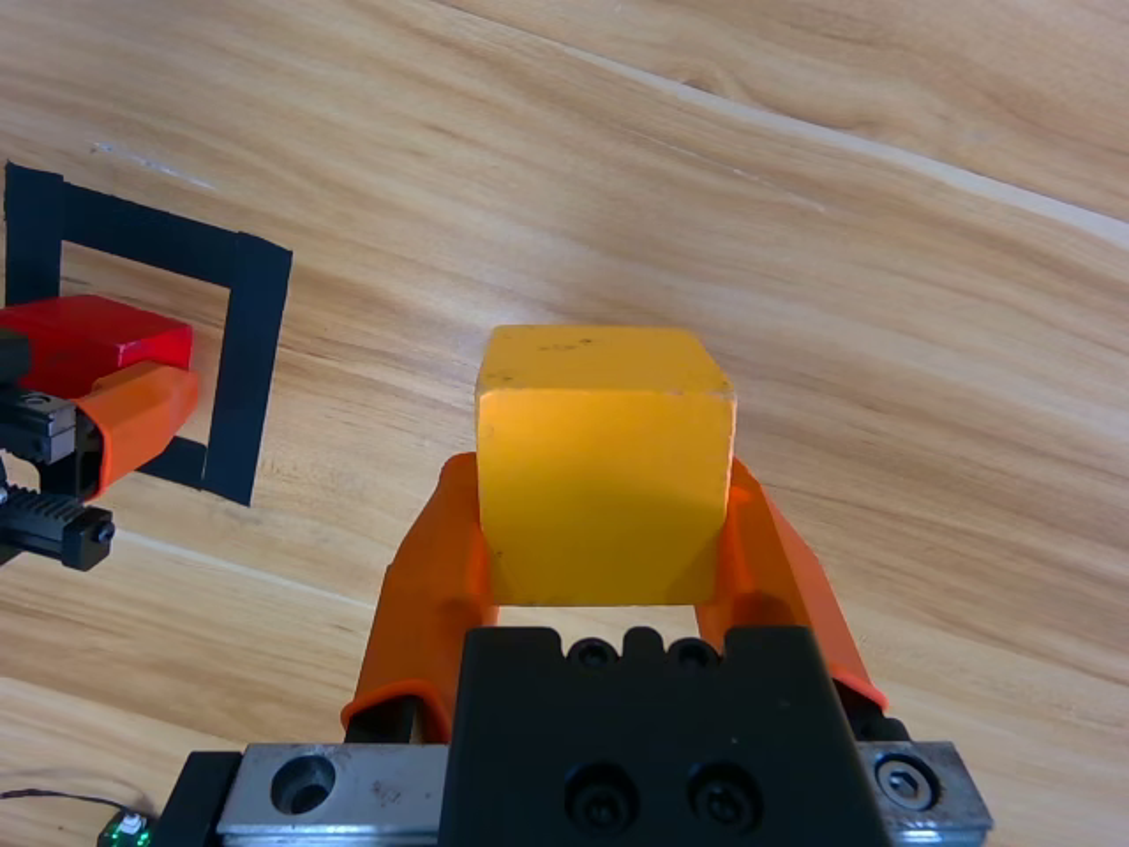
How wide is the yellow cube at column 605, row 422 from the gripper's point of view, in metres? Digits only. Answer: 0.042
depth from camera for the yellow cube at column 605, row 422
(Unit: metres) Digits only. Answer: 0.113
